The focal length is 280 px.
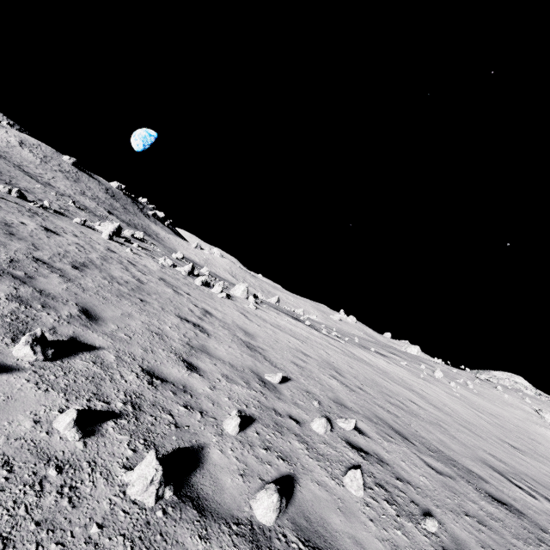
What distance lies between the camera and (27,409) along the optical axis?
2768 mm

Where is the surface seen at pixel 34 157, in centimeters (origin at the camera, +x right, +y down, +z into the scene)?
(-5797, -2831, 6638)

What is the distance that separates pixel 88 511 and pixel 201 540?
0.95 meters

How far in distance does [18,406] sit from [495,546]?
7.07 meters

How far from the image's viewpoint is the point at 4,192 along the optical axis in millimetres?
17891

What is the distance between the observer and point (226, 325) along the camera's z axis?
1037 centimetres

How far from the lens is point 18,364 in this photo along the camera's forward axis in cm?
332

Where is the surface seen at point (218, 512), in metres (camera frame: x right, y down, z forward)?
(-0.55, 2.31, 2.67)

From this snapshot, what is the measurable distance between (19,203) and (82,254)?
10.2 m

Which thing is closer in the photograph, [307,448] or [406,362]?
[307,448]

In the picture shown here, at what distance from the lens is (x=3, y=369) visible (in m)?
3.13

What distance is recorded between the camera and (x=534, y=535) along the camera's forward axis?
18.2 ft

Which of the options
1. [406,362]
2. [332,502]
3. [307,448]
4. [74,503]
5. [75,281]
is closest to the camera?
[74,503]

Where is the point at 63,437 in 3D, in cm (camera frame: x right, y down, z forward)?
(-204, 157, 265)

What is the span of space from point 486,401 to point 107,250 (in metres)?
27.4

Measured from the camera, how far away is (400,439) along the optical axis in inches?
281

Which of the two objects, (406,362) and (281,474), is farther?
(406,362)

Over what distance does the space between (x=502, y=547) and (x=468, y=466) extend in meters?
3.95

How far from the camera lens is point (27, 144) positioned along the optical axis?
69.9 metres

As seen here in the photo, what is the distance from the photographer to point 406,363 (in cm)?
2233

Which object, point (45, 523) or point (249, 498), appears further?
point (249, 498)

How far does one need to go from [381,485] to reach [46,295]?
23.7ft

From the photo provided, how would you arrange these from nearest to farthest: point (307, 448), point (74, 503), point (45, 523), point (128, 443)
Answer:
point (45, 523)
point (74, 503)
point (128, 443)
point (307, 448)
